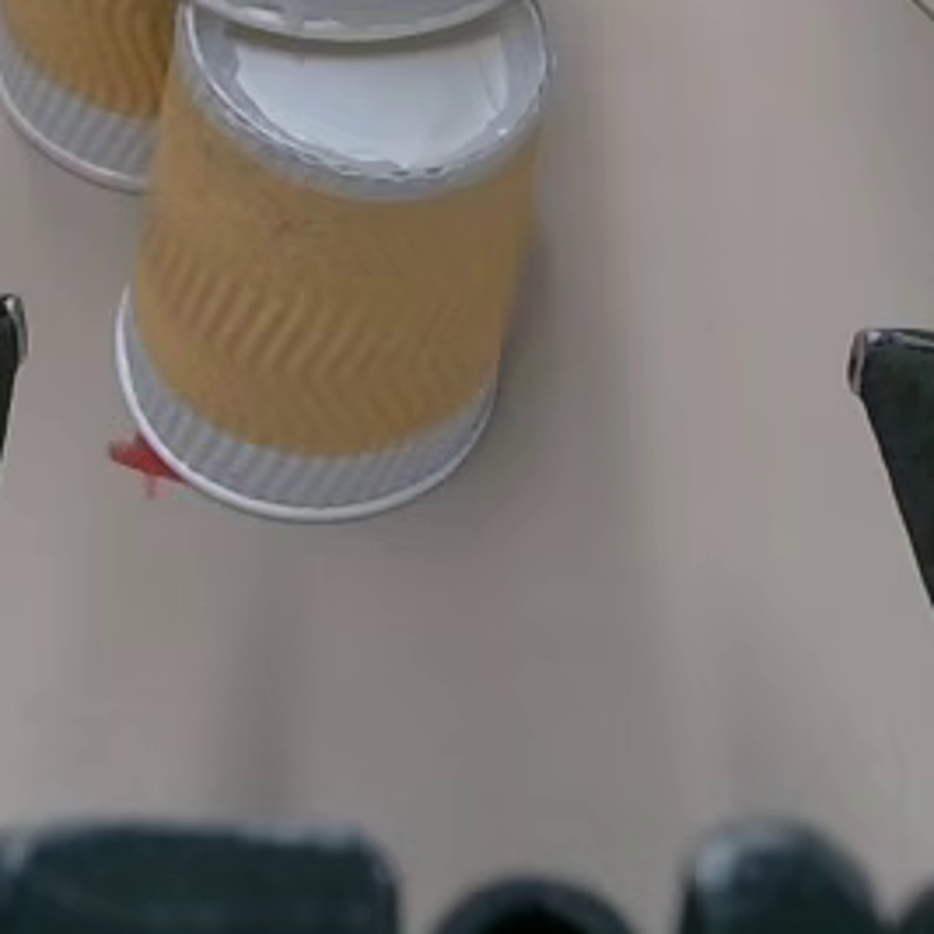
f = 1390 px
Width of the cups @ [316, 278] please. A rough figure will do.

57mm

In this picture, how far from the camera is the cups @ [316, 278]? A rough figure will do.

192mm

